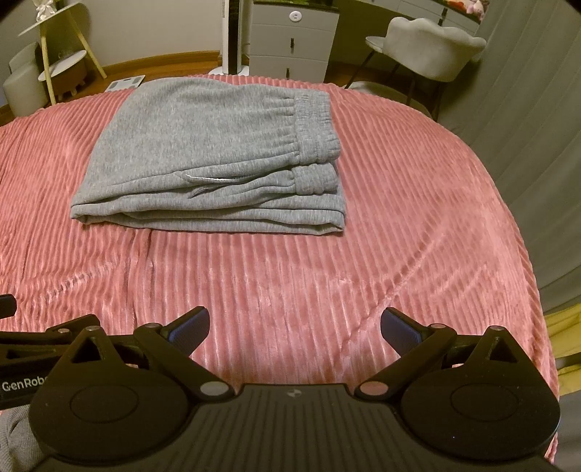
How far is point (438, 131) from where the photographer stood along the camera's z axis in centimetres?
48.0

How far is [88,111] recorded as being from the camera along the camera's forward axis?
1.200 feet

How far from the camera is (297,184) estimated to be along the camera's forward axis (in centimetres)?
28.6

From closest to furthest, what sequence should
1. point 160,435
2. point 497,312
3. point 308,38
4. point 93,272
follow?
1. point 160,435
2. point 93,272
3. point 497,312
4. point 308,38

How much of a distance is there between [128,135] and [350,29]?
4.180ft

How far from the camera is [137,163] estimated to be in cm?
26.6

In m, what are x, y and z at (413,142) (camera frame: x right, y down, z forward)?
(0.211, -0.190, 0.432)

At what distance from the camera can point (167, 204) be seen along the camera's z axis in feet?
0.83

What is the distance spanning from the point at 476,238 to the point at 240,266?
35.0cm

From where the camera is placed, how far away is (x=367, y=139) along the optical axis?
0.41 meters

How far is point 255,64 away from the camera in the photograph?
1.13 metres

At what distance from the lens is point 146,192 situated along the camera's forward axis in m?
0.25

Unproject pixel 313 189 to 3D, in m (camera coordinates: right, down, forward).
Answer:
(0.018, -0.063, 0.292)

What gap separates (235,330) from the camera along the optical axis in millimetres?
248

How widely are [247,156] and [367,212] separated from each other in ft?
0.55

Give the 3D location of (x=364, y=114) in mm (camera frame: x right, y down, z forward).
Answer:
(122, -240, 439)

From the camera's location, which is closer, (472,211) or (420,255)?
(420,255)

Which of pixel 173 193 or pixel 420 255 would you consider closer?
pixel 173 193

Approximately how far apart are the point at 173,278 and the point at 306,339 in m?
0.15

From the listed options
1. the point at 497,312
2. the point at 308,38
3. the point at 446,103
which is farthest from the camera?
the point at 446,103

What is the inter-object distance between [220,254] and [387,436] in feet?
0.87

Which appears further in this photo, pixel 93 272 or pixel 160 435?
pixel 93 272

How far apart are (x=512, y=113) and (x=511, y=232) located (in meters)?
0.86
